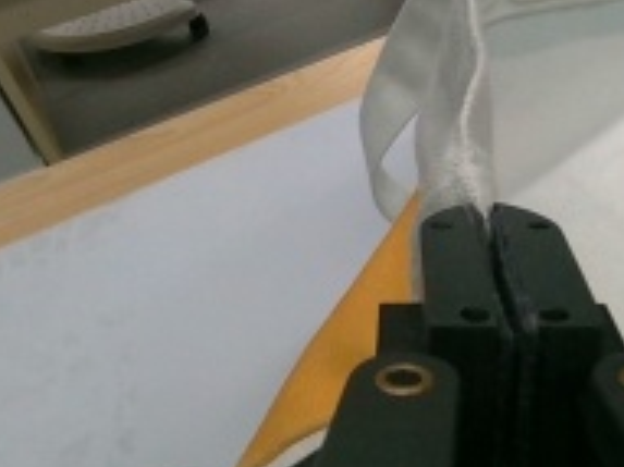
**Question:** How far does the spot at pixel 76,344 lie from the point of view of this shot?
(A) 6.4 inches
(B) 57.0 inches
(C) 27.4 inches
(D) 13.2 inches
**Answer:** (D)

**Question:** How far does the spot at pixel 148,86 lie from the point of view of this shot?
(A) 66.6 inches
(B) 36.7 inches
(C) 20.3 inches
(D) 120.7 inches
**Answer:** (A)

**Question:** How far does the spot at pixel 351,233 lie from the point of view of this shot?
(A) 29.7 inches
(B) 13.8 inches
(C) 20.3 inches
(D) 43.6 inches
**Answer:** (B)

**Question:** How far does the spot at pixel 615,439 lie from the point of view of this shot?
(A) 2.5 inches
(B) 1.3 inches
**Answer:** (A)

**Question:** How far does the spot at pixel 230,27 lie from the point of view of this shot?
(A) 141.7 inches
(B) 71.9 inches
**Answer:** (B)

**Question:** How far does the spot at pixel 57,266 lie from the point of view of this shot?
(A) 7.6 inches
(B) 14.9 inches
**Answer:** (B)

